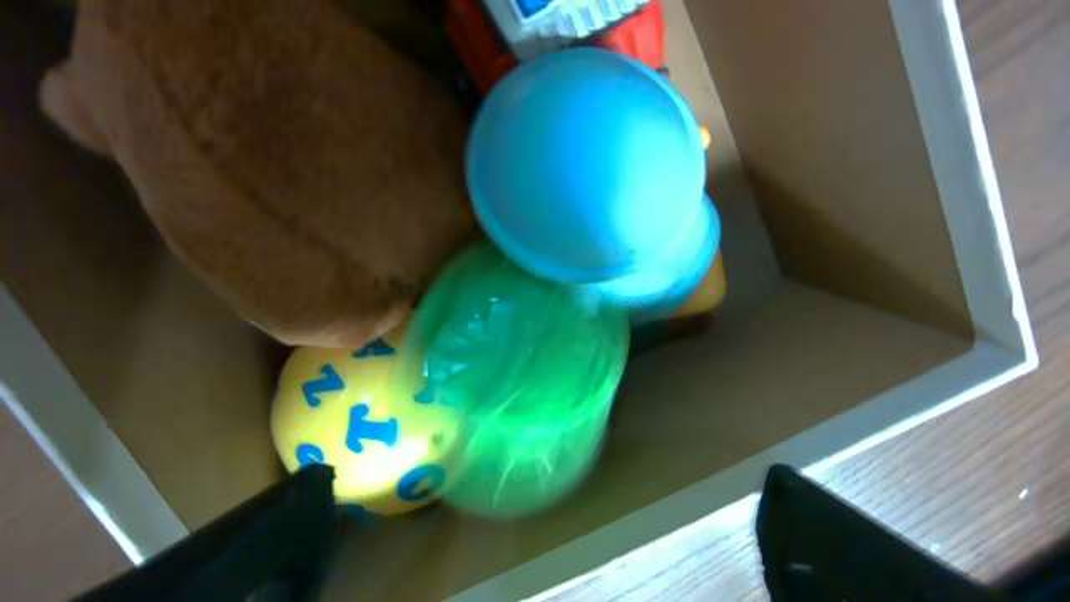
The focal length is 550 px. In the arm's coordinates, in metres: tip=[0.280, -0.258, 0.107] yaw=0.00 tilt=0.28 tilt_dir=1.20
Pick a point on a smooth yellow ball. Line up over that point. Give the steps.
Smooth yellow ball: at (351, 423)
Where the gripper would land: (520, 419)
Error right in the picture ~ -0.043 m
Error up in the picture ~ -0.008 m
Picture right, in the arm's axes = (cos(yaw), sin(yaw)) = (cos(0.00), sin(0.00)) = (1.000, 0.000)
Picture up, in the arm's axes = (-sin(yaw), cos(yaw)) = (0.000, 1.000)
Move = error right * picture right + error up * picture up = -0.043 * (1.000, 0.000) + (-0.008) * (0.000, 1.000) = (-0.043, -0.008) m
New position = tip + move = (0.280, -0.258) + (-0.043, -0.008) = (0.237, -0.266) m
Length of the move = sqrt((-0.043)**2 + (-0.008)**2) = 0.044 m
Lined up to begin with (within 0.02 m)? 0.044 >= 0.02, so no
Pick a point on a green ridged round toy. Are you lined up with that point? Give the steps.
Green ridged round toy: at (519, 341)
Where the gripper would land: (520, 419)
Error right in the picture ~ -0.001 m
Error up in the picture ~ 0.019 m
Picture right, in the arm's axes = (cos(yaw), sin(yaw)) = (cos(0.00), sin(0.00)) = (1.000, 0.000)
Picture up, in the arm's axes = (-sin(yaw), cos(yaw)) = (0.000, 1.000)
Move = error right * picture right + error up * picture up = -0.001 * (1.000, 0.000) + 0.019 * (0.000, 1.000) = (-0.001, 0.019) m
New position = tip + move = (0.280, -0.258) + (-0.001, 0.019) = (0.279, -0.239) m
Length of the move = sqrt((-0.001)**2 + 0.019**2) = 0.019 m
Lined up (within 0.02 m)? 0.019 < 0.02, so yes
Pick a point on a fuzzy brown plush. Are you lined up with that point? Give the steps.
Fuzzy brown plush: at (276, 127)
Where the gripper would land: (520, 419)
Error right in the picture ~ -0.051 m
Error up in the picture ~ 0.065 m
Picture right, in the arm's axes = (cos(yaw), sin(yaw)) = (cos(0.00), sin(0.00)) = (1.000, 0.000)
Picture up, in the arm's axes = (-sin(yaw), cos(yaw)) = (0.000, 1.000)
Move = error right * picture right + error up * picture up = -0.051 * (1.000, 0.000) + 0.065 * (0.000, 1.000) = (-0.051, 0.065) m
New position = tip + move = (0.280, -0.258) + (-0.051, 0.065) = (0.229, -0.193) m
Length of the move = sqrt((-0.051)**2 + 0.065**2) = 0.083 m
Lined up (within 0.02 m)? 0.083 >= 0.02, so no
